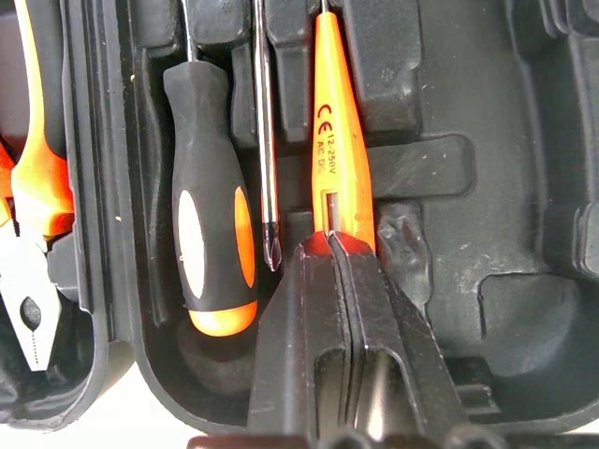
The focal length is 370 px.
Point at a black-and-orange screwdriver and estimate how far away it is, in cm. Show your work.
Pixel: (208, 247)
Edges: (174, 172), (237, 164)
Span in the image = √((237 − 174)² + (172 − 164)²) = 64 px
Real span ≈ 1.9 cm
Distance = focal length × real span / span in the image = 370 × 1.9 / 64 = 11.0 cm
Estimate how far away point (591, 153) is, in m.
0.092
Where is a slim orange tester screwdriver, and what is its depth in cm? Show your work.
Pixel: (339, 151)
Edges: (313, 132), (361, 129)
Span in the image = √((361 − 313)² + (132 − 129)²) = 48 px
Real span ≈ 1.4 cm
Distance = focal length × real span / span in the image = 370 × 1.4 / 48 = 10.8 cm
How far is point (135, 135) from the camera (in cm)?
11.2
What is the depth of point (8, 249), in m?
0.125
